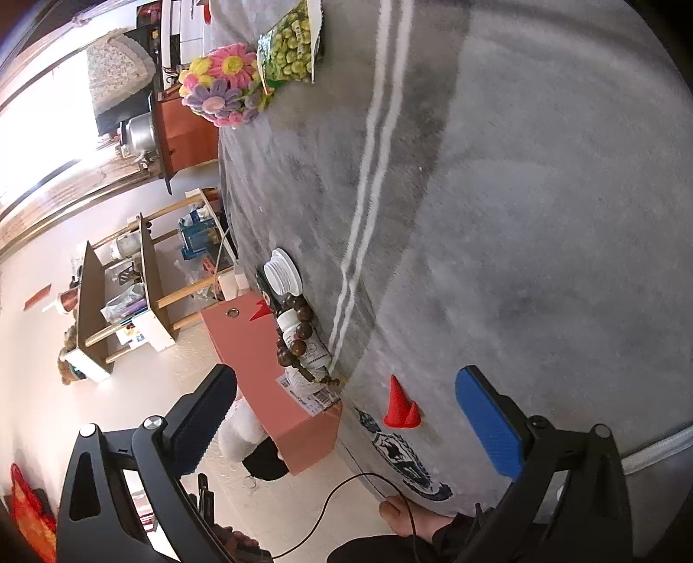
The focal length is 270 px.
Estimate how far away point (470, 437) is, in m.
0.16
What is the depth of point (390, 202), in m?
0.13
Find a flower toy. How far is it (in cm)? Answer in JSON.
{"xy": [225, 85], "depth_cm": 14.0}
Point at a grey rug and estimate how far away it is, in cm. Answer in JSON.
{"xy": [541, 217], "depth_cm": 7.2}
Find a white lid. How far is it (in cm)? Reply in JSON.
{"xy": [284, 276], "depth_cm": 29.1}
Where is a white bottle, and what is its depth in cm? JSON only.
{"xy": [311, 354], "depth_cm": 30.8}
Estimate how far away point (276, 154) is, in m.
0.21
